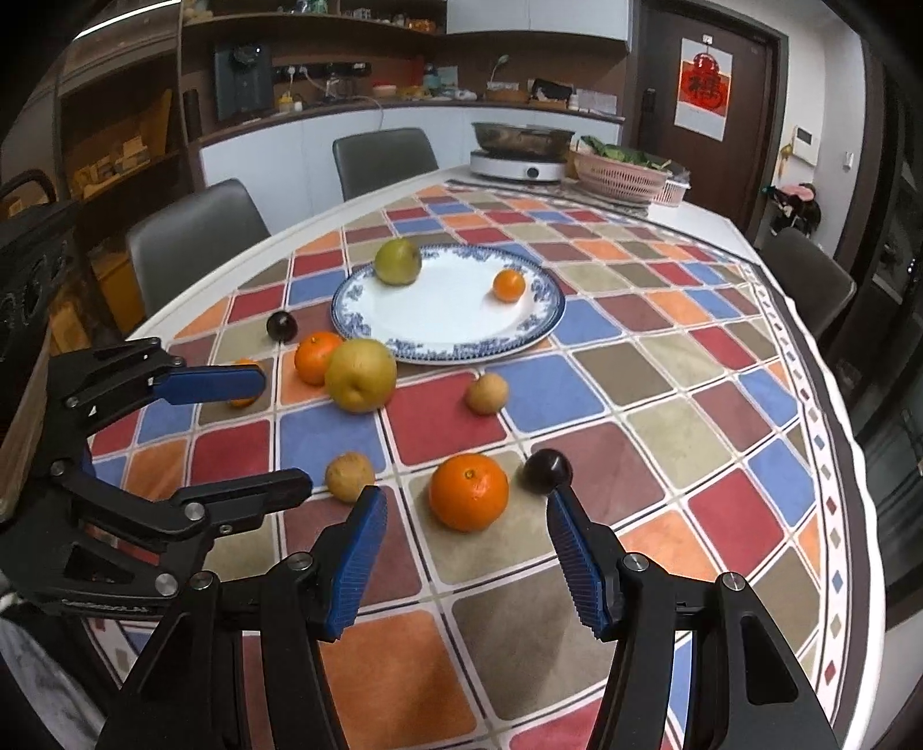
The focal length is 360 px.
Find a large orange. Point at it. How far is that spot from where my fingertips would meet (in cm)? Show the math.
Where the fingertips would meet: pixel (470, 495), depth ~ 12.9 cm
Large orange: pixel (469, 491), depth ~ 16.0 cm
Forward = object depth - fingertip depth = 16.0 - 12.9 = 3.1 cm
Right of the fingertips ~ 0.0 cm
Down from the fingertips ~ 0.6 cm
Distance = sqrt(forward**2 + right**2 + down**2) = sqrt(3.1**2 + 0.0**2 + 0.6**2) = 3.2 cm
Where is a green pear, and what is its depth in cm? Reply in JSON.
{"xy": [397, 261], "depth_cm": 32.2}
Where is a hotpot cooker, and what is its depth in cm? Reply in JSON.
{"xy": [517, 156], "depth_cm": 69.3}
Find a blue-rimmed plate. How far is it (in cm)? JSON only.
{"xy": [450, 323], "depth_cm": 30.0}
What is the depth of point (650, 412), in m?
0.236
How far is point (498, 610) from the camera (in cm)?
14.7
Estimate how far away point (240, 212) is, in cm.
68.9
